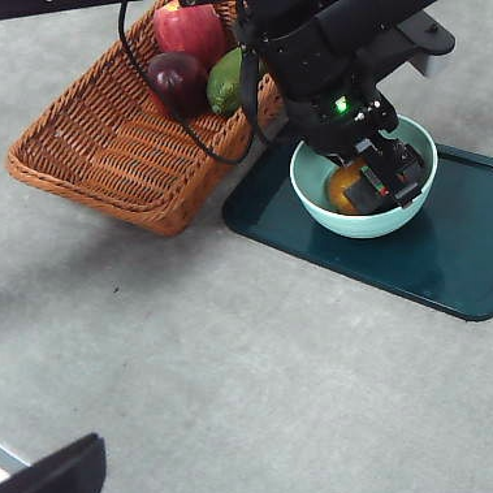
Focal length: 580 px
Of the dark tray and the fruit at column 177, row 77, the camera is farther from the fruit.
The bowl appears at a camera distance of nineteen inches.
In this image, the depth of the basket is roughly twenty-three inches.
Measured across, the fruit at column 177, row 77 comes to two inches.
